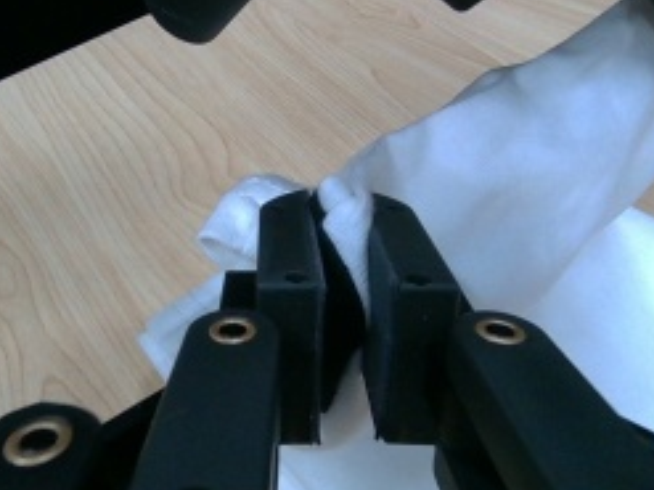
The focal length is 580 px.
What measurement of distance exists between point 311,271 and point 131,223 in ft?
0.713

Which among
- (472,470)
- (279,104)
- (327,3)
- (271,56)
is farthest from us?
(327,3)

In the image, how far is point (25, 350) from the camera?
233 mm

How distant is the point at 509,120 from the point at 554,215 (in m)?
0.022

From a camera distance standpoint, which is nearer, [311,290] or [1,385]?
[311,290]

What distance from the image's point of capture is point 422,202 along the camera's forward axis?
4.51 inches

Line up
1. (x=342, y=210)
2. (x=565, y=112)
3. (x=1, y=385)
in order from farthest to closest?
(x=1, y=385) → (x=565, y=112) → (x=342, y=210)

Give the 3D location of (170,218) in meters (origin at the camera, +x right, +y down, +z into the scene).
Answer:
(-0.077, -0.013, 0.276)

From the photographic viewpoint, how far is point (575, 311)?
0.221 metres

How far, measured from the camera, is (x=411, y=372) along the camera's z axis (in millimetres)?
80

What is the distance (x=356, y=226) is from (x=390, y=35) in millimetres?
289

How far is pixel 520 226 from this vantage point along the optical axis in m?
0.120

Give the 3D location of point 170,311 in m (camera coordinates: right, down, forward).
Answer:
(-0.063, 0.027, 0.229)

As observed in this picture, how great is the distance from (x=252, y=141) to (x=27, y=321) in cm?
14.3

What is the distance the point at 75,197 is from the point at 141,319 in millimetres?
94

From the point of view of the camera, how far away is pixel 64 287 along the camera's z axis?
0.830 feet

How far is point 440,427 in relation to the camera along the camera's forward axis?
7.9 centimetres

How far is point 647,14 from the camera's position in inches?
5.46

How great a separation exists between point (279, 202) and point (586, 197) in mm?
66

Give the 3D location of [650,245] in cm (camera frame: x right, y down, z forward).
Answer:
(12.4, 0.0, 23.4)

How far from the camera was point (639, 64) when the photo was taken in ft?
0.442

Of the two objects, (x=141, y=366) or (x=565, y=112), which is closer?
(x=565, y=112)

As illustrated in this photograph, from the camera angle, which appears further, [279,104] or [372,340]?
[279,104]
